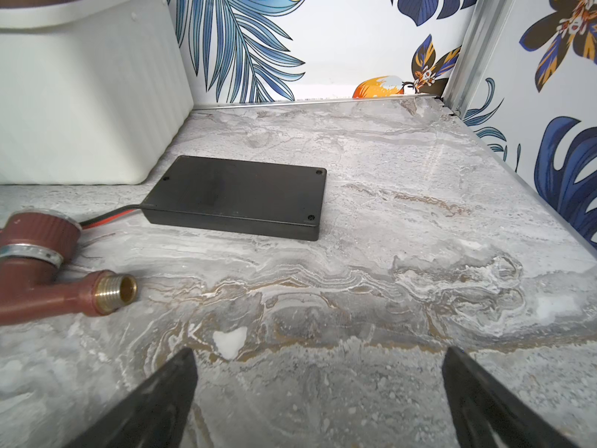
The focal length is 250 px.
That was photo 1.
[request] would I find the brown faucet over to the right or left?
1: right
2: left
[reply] 2
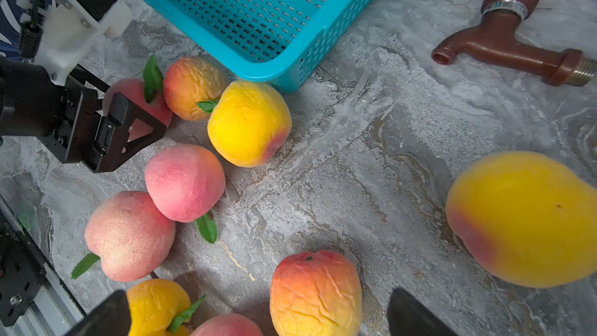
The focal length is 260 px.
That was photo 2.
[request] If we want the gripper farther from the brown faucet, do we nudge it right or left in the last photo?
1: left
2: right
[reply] 1
